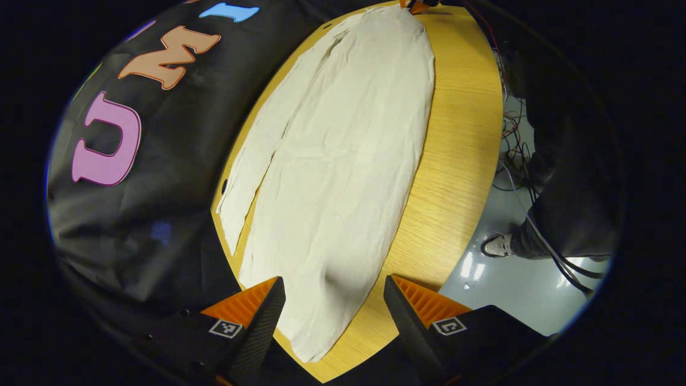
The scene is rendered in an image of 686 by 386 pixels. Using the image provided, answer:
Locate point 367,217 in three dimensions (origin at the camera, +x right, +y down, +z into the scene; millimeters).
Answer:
(20, 23, 157)

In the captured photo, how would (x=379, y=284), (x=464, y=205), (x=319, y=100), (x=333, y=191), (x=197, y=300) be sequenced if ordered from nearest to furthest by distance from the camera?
(x=464, y=205) → (x=379, y=284) → (x=333, y=191) → (x=319, y=100) → (x=197, y=300)

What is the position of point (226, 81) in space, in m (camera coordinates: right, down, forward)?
(-0.407, -0.466, 0.496)

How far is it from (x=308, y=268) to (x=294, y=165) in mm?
151

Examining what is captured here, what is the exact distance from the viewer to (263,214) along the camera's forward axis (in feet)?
0.919

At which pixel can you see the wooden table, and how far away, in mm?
(461, 160), 119 mm

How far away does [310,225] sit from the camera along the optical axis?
0.658 ft

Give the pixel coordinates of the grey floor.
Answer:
[509, 286]

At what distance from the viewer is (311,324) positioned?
16.3 cm

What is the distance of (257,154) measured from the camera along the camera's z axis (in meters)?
0.377

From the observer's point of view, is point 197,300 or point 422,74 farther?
point 197,300

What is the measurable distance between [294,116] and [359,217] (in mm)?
246

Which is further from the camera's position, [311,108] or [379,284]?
[311,108]

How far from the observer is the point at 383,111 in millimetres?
173

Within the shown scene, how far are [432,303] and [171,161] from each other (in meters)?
0.739

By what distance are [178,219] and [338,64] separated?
725 mm

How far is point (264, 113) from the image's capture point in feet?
1.477

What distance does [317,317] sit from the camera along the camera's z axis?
0.161 meters

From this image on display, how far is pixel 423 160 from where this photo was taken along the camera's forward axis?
140 mm
